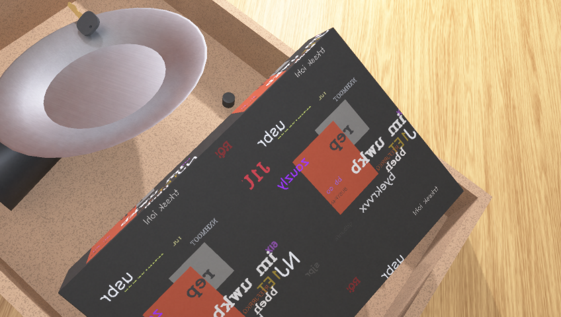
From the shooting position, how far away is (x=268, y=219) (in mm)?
367

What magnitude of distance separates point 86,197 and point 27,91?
0.441 feet

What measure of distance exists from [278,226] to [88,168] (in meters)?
0.286

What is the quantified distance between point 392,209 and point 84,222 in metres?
0.338

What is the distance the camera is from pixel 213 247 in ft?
1.162

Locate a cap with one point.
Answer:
(228, 100)

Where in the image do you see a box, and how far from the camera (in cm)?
(276, 205), 36.8 cm

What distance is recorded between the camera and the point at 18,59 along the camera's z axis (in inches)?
20.97

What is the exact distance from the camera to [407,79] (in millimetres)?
668

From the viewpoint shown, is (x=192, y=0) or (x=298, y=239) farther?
(x=192, y=0)

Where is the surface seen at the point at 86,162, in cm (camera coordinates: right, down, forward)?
(-23.0, 0.4, 54.3)

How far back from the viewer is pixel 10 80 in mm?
513

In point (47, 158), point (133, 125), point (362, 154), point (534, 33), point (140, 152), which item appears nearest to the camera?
point (362, 154)

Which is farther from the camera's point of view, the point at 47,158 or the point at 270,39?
the point at 270,39

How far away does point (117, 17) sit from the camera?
56.7 centimetres

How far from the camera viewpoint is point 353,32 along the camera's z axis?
0.691m

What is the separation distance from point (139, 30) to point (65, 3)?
0.508 ft

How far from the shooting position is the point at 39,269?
1.596 ft

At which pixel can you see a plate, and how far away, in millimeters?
(99,82), 510 millimeters

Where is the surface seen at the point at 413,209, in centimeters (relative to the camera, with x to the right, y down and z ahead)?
(11.8, 4.6, 40.7)

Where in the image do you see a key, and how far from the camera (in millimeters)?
(85, 20), 557 millimeters
